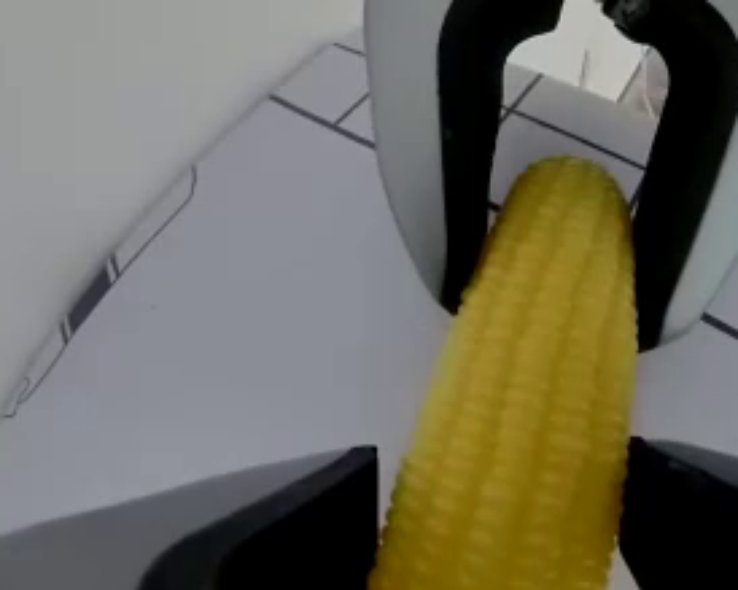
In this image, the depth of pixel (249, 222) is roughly 6.7 inches.
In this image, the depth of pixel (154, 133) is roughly 7.0 inches.
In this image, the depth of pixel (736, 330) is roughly 3.8 inches.
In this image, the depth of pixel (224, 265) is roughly 6.4 inches.
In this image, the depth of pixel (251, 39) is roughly 7.1 inches.
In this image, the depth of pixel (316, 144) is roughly 7.0 inches.
